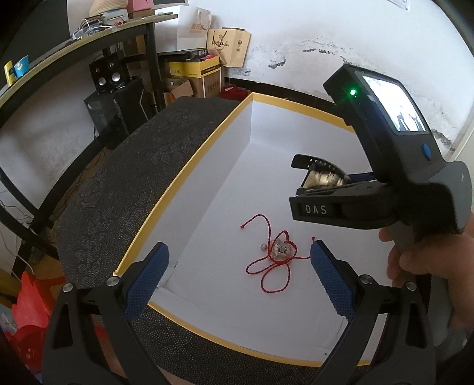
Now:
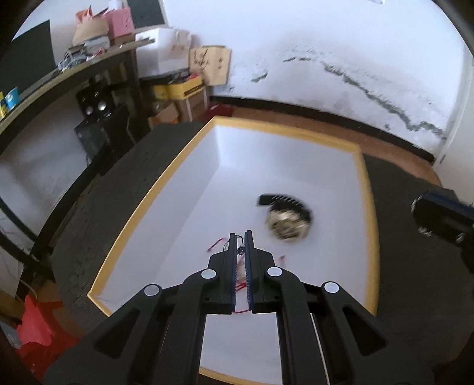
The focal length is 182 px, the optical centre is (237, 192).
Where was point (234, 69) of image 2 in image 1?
[252, 53]
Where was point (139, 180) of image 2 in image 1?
[162, 150]
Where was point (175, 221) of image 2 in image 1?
[208, 194]
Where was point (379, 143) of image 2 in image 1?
hidden
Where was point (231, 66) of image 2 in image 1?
[250, 50]
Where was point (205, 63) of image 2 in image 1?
[224, 45]
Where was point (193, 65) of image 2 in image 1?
[211, 45]
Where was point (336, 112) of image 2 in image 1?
hidden
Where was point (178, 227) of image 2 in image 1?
[208, 200]
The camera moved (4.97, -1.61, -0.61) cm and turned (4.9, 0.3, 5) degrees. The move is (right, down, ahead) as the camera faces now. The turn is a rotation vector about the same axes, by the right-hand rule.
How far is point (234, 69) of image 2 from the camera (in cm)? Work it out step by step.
Same point in image 1: (252, 53)
Lens distortion: too large to triangulate
Estimated depth ≈ 130.9 cm
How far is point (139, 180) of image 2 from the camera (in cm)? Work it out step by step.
Same point in image 1: (162, 150)
Lens distortion: too large to triangulate
Estimated depth ≈ 35.1 cm
